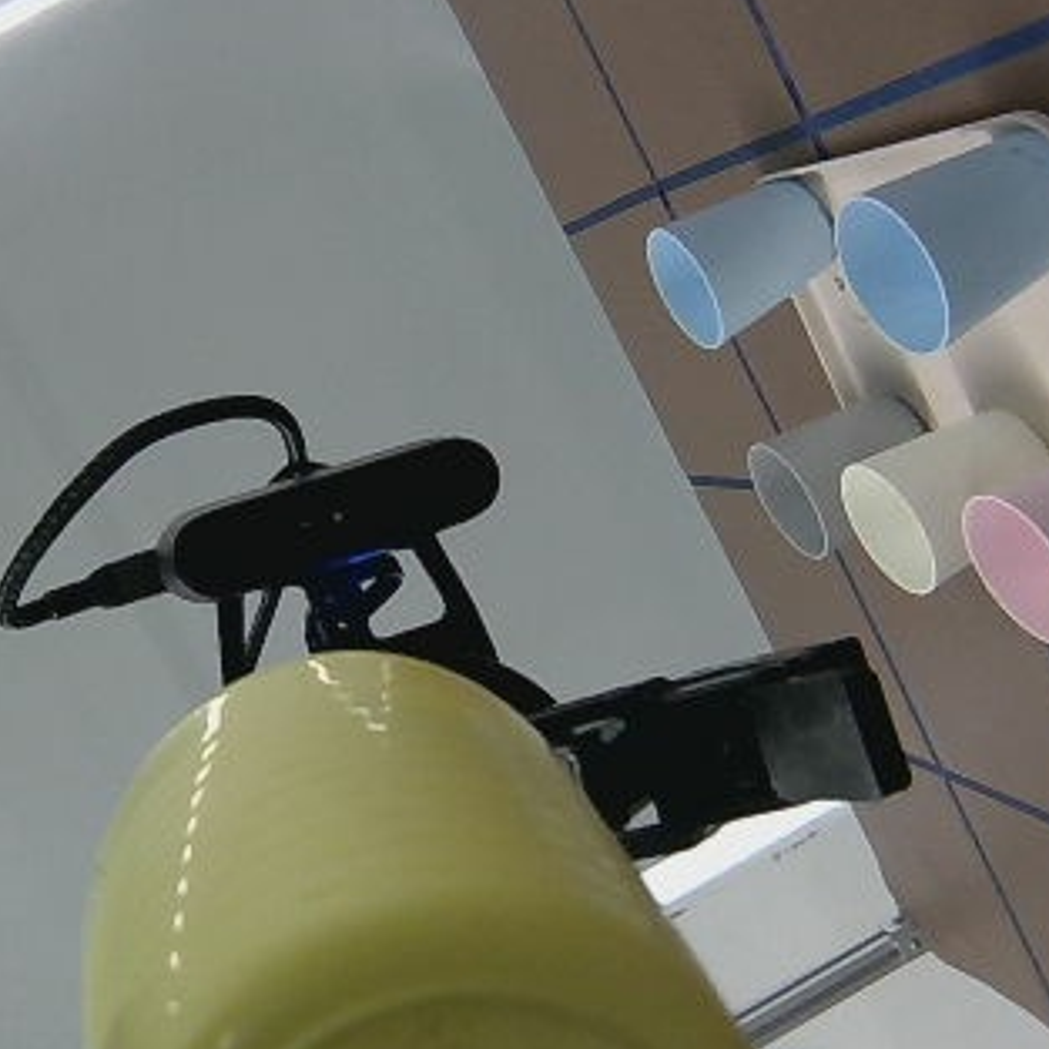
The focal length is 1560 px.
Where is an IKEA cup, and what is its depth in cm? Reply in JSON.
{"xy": [732, 259], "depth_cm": 86.1}
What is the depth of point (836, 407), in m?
1.005
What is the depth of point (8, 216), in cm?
238.0
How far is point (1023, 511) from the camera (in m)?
0.672
